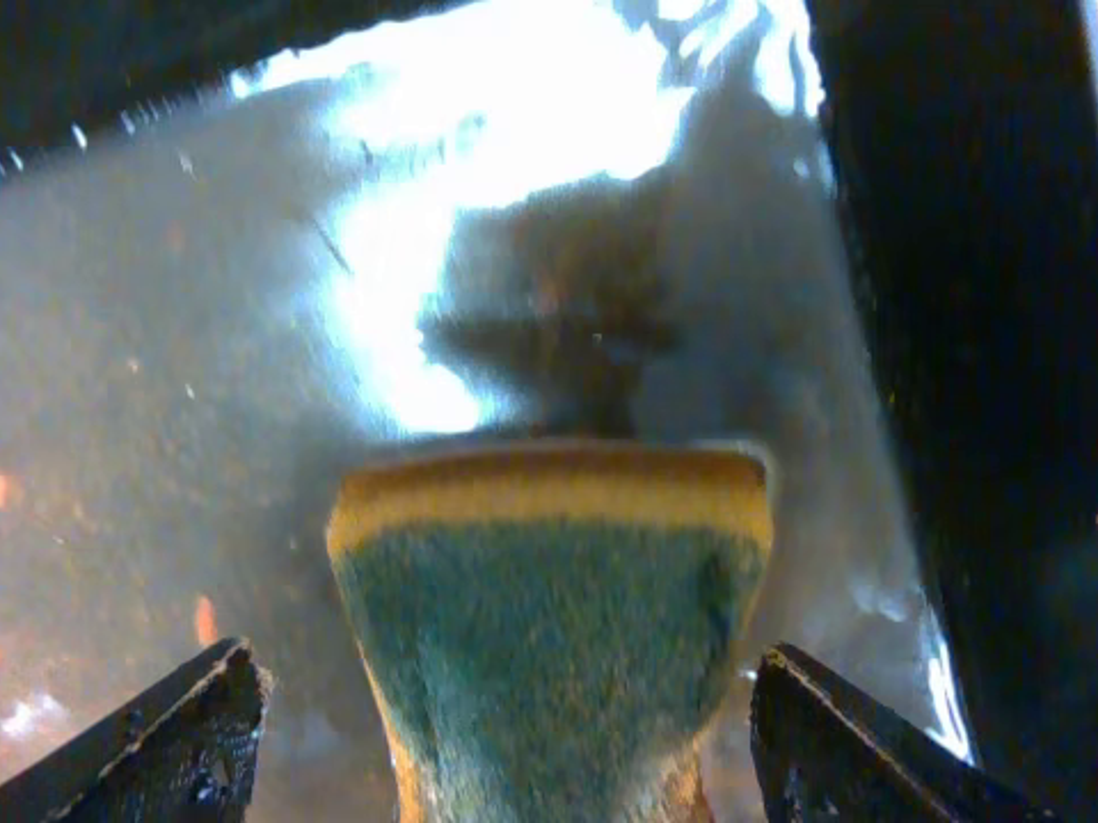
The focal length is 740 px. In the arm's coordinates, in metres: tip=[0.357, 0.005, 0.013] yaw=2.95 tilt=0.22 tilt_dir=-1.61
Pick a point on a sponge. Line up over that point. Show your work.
Sponge: pixel (547, 568)
Spot straight below the gripper: (502, 681)
Offset right in the image ≈ 0.005 m
Offset up in the image ≈ 0.021 m
Image right, in the arm's axes = (cos(yaw), sin(yaw)) = (cos(2.95), sin(2.95)) = (-0.982, 0.190)
Image up, in the arm's axes = (-sin(yaw), cos(yaw)) = (-0.190, -0.982)
Move = offset right × image right + offset up × image up = 0.005 × (-0.982, 0.190) + 0.021 × (-0.190, -0.982) = (-0.009, -0.020) m
Goal = tip + move = (0.357, 0.005) + (-0.009, -0.020) = (0.348, -0.015) m
Distance to move = √((-0.009)² + (-0.020)²) = 0.022 m
Lined up before the move (within 0.02 m)? 0.022 ≥ 0.02, so no
